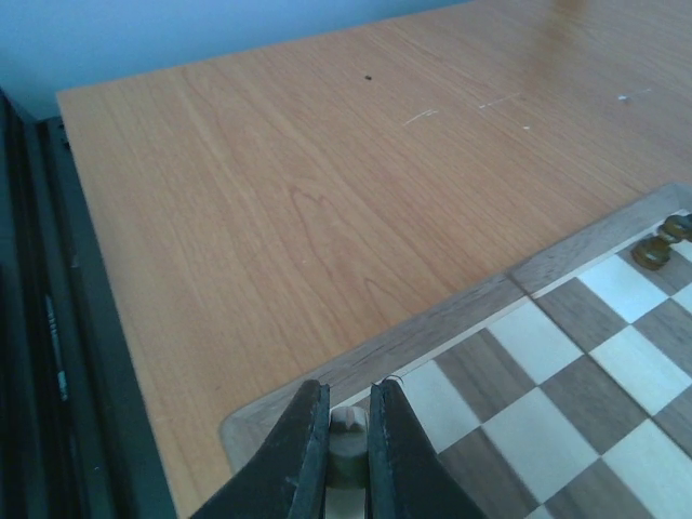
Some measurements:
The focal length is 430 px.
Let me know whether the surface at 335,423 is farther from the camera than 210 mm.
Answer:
no
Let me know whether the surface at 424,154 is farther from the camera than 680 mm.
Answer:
no
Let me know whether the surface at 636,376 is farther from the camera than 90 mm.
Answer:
yes
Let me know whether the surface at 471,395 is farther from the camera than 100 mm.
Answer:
yes
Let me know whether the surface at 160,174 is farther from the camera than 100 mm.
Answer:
yes
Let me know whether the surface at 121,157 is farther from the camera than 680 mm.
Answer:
no
